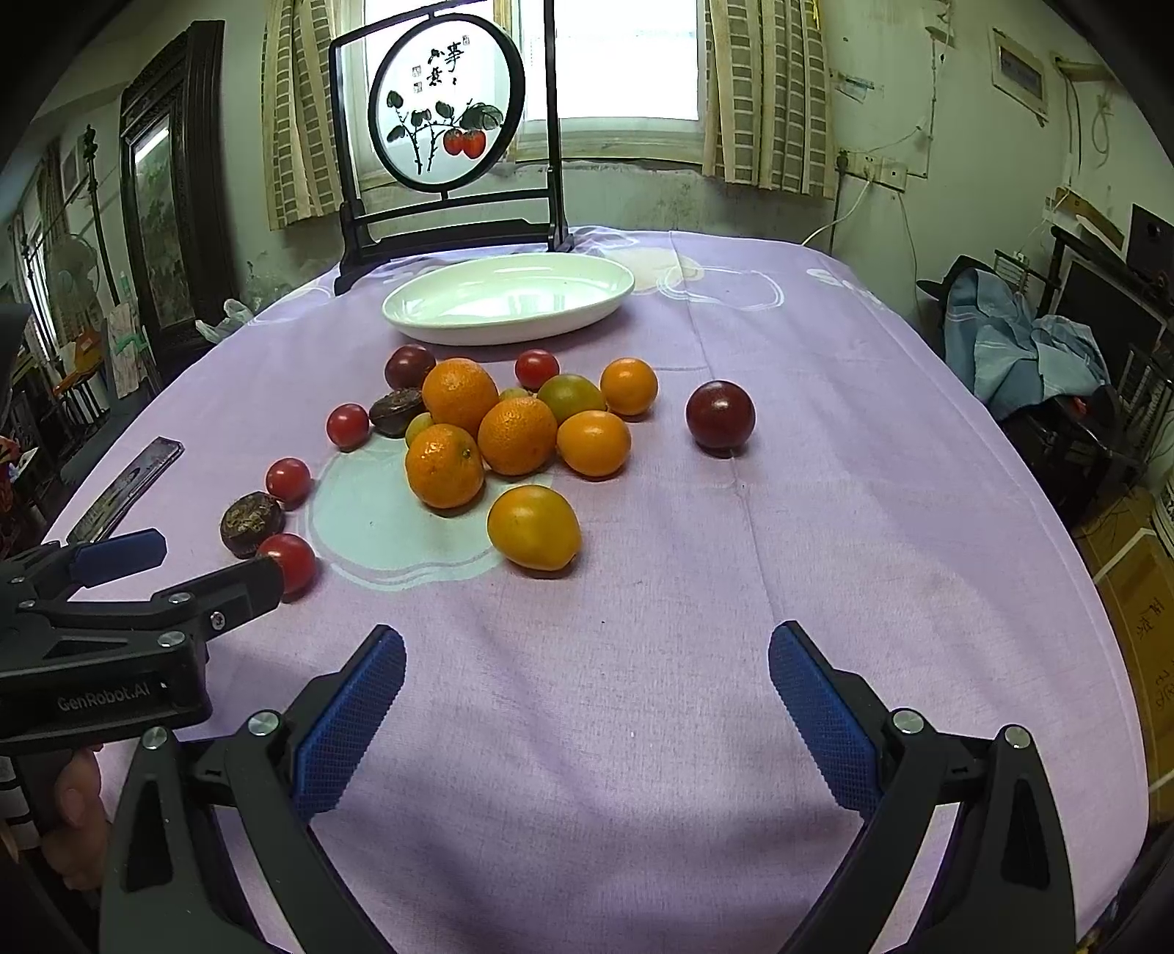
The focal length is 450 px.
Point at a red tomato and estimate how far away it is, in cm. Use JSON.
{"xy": [348, 425], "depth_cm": 26.9}
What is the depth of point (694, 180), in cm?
96.2
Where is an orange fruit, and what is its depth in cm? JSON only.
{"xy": [446, 472], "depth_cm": 21.6}
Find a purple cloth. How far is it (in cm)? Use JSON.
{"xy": [588, 766], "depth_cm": 14.0}
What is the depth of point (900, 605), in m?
0.176
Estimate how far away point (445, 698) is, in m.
0.158
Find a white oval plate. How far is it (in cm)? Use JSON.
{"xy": [503, 299], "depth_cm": 46.0}
